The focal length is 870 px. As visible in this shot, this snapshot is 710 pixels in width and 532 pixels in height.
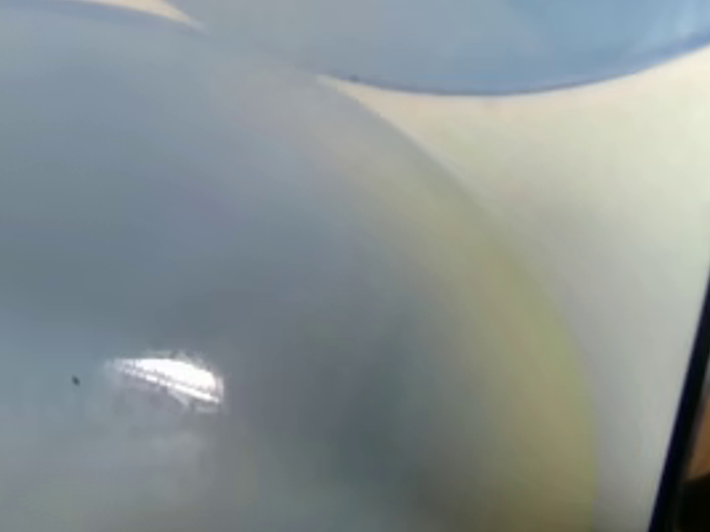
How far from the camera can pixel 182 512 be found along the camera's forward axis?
0.261ft

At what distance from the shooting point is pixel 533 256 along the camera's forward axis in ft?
0.232

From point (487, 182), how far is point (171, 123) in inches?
0.97

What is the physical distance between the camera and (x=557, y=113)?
0.066m

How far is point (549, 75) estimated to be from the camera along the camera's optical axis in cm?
6.4

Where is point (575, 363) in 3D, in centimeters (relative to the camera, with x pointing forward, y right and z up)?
(7.5, 1.9, -0.8)

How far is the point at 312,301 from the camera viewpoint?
71 millimetres

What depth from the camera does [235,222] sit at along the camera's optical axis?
68mm

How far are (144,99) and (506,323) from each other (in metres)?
0.034

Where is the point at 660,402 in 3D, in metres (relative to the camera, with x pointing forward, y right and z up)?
(0.078, 0.027, -0.012)

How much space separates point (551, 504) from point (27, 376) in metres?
0.049

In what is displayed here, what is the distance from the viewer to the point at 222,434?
3.00 inches

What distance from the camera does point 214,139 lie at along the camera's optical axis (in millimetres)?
65

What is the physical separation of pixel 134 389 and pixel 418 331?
0.025m

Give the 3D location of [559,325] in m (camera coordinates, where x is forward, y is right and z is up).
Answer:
(0.074, 0.017, -0.005)

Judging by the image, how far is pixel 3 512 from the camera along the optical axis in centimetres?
7.9

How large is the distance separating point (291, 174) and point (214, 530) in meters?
0.036

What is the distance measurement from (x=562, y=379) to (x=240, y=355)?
0.028 metres
